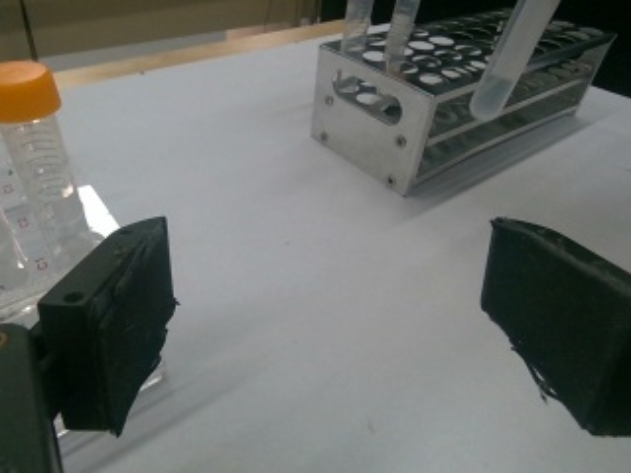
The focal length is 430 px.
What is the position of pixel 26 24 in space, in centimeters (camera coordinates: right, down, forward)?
(-86.7, -63.6, 121.1)

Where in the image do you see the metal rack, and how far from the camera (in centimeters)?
(460,101), 27.4 centimeters

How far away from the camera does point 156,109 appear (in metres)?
0.362

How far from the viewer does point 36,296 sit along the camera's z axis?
119 mm

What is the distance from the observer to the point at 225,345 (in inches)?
7.73

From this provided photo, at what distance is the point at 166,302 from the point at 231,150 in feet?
0.829

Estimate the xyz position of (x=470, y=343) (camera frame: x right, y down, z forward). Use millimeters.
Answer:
(75, 52, 214)

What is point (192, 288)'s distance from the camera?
0.219m

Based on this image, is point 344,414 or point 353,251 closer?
point 344,414

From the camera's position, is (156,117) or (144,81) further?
(144,81)

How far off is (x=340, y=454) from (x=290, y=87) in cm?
34.6

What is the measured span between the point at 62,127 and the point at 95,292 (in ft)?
1.076

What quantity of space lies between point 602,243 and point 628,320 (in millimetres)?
254

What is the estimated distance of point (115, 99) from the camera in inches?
14.57

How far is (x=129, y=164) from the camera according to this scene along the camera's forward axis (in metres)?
0.296

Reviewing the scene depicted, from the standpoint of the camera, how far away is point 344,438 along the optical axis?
6.73 inches

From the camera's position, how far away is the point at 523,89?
32.2cm

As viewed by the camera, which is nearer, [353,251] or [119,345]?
[119,345]
